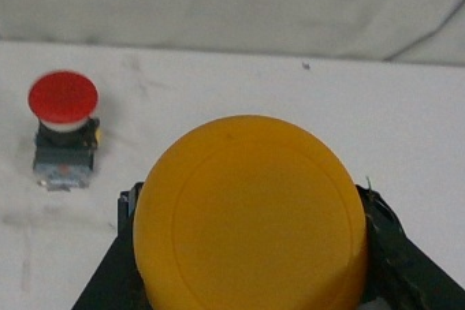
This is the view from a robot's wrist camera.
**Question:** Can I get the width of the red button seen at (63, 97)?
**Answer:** 3.8 centimeters

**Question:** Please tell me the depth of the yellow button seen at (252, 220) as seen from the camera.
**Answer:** 8.1 centimeters

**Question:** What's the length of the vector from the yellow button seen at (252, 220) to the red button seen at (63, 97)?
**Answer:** 23.8 centimeters

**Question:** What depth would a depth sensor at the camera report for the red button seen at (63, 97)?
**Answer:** 30.5 centimeters

